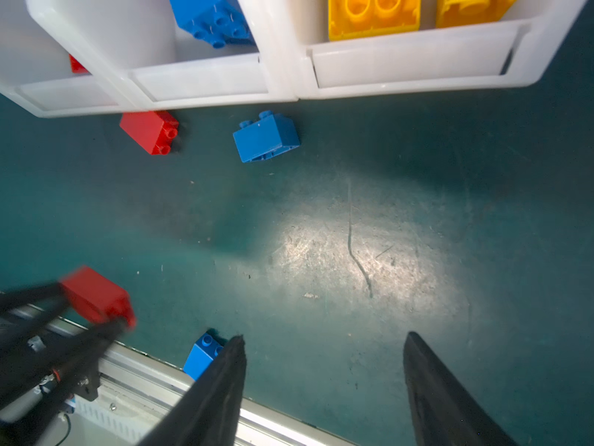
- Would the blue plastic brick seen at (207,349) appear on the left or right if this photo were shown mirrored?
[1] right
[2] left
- 1
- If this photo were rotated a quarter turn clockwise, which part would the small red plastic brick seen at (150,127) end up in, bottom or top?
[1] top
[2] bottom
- 1
